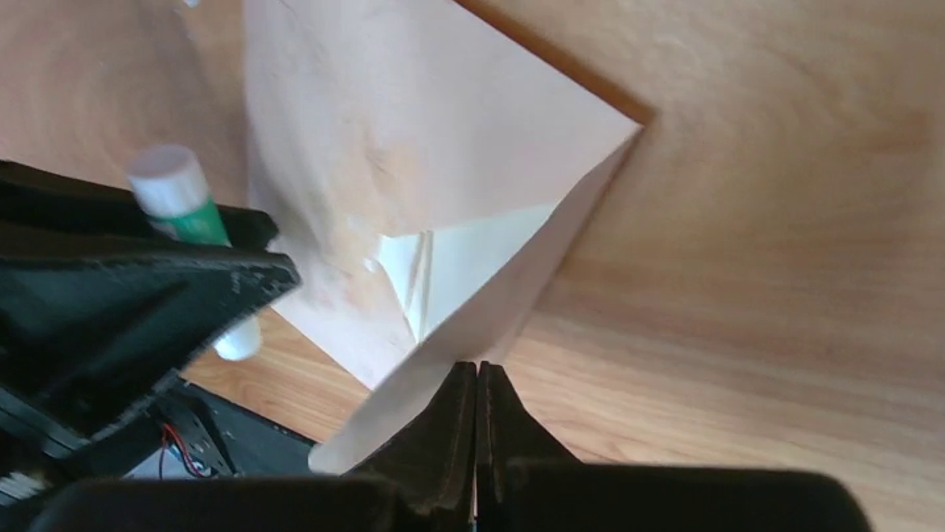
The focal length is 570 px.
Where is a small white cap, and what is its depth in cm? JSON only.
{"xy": [169, 186], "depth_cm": 15.6}
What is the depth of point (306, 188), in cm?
18.6
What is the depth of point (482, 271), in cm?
15.3
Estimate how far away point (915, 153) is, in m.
0.090
